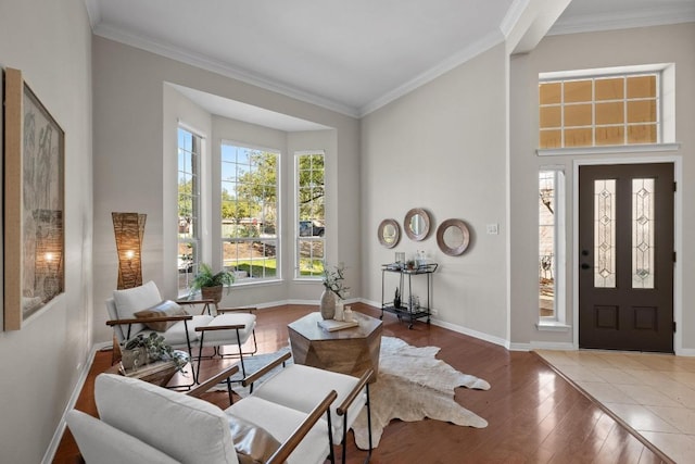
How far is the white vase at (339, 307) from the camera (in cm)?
310.2
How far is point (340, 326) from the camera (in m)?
2.969
